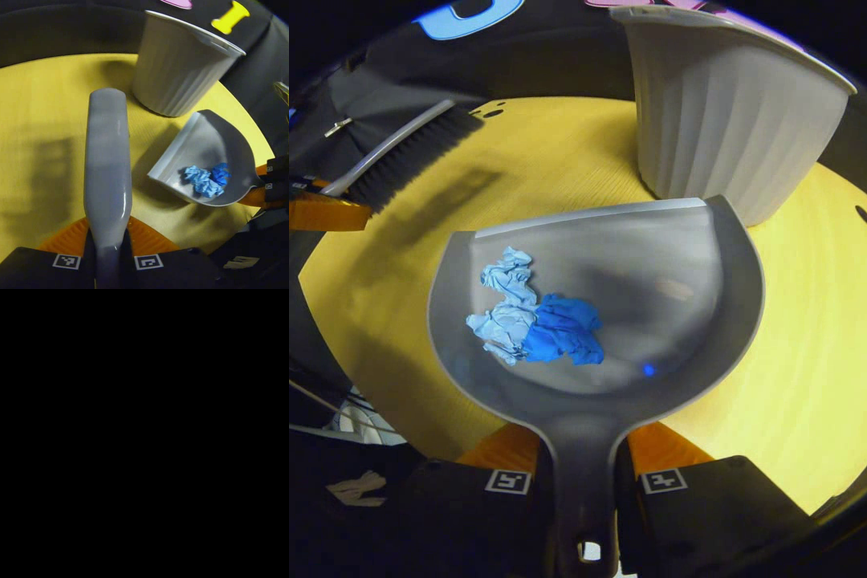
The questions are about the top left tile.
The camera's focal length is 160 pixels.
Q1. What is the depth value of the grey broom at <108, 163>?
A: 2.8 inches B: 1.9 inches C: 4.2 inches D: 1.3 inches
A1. C

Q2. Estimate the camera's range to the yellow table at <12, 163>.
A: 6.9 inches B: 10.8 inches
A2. A

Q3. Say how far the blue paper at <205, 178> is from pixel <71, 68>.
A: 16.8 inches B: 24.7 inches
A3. A

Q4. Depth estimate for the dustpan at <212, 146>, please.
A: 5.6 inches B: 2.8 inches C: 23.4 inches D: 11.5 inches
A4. D

